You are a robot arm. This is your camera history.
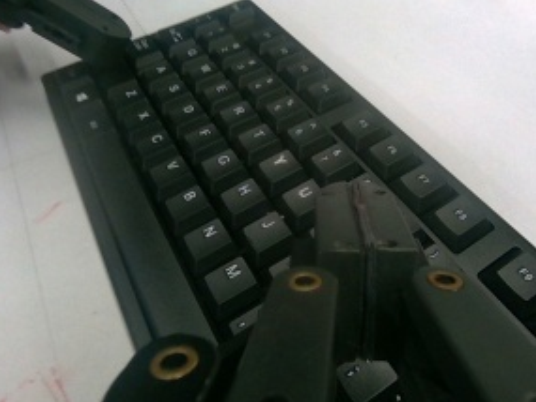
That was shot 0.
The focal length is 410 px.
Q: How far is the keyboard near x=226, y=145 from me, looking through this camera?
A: 17.6 centimeters
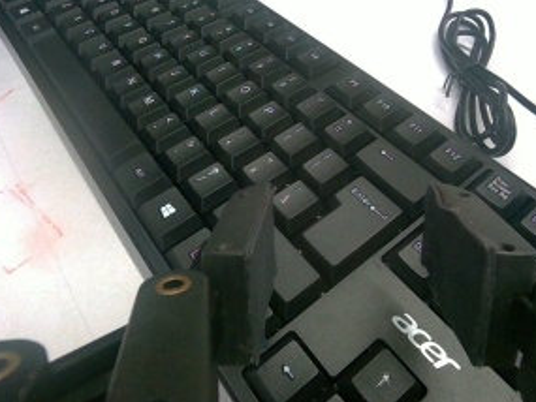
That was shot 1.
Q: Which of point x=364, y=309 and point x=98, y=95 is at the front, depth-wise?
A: Point x=364, y=309
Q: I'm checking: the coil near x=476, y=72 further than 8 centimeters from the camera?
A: Yes
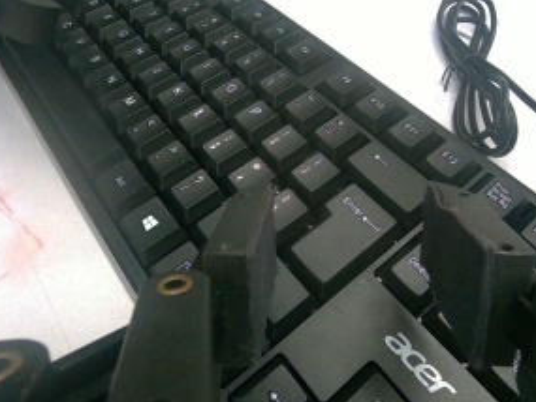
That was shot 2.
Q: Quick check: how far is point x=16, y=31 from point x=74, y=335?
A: 14.5 centimeters
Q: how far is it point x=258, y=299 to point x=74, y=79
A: 17.0 centimeters
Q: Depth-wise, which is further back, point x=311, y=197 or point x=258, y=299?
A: Point x=311, y=197
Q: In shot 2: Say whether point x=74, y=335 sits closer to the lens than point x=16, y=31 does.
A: Yes
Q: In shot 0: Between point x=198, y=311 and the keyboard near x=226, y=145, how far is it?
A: 7.2 centimeters
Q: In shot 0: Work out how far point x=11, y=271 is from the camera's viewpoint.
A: 17.4 centimeters
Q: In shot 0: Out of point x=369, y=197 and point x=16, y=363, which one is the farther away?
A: Point x=16, y=363
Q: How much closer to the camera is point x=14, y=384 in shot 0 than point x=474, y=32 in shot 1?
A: 7.8 centimeters
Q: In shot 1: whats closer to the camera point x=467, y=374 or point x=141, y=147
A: Point x=467, y=374
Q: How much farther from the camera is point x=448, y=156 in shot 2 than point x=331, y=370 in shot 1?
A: 2.7 centimeters
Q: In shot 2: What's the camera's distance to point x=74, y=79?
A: 20.3 centimeters
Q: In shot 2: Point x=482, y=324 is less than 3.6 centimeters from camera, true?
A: No
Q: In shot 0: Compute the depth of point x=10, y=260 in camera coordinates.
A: 17.7 centimeters
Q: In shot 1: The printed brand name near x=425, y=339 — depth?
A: 11.9 centimeters
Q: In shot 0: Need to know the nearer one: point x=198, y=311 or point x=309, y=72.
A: Point x=198, y=311
